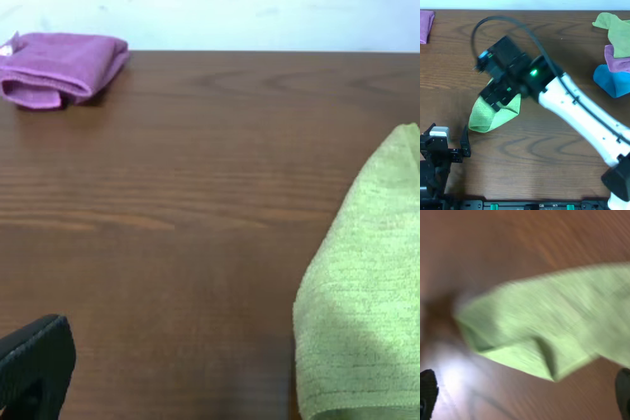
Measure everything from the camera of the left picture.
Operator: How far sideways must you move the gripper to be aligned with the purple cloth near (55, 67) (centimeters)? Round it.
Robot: left 22 centimeters
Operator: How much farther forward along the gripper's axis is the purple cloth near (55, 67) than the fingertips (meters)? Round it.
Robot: 0.38 meters
